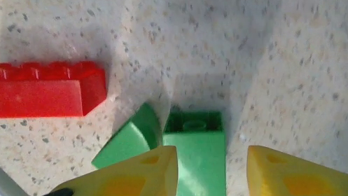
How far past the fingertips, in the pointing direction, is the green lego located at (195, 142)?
Still 0.036 metres.

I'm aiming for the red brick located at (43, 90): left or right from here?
Going by the photo, left.

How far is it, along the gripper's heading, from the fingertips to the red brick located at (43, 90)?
About 0.043 metres, forward only.

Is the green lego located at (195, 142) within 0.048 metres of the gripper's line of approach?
yes

